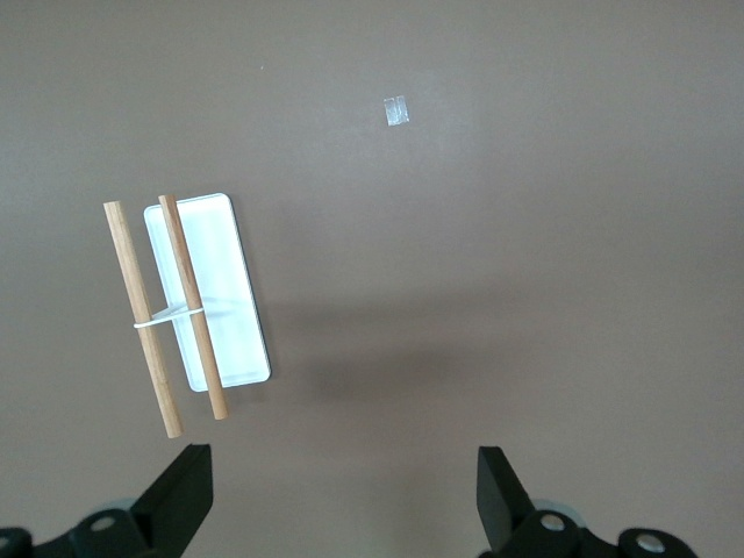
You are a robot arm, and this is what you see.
Guess how far the white tray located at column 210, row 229 is from the lens. 542 millimeters
Shift the hand to face the white tray: how much over and up or down? left: 189 millimeters / up: 94 millimeters
